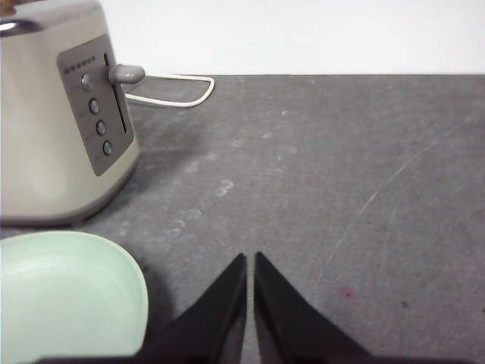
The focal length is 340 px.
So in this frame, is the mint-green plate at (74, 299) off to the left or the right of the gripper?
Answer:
left
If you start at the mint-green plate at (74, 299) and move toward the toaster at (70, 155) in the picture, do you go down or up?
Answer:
up
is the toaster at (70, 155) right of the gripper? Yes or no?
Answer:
no
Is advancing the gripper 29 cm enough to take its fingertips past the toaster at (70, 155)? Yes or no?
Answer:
yes
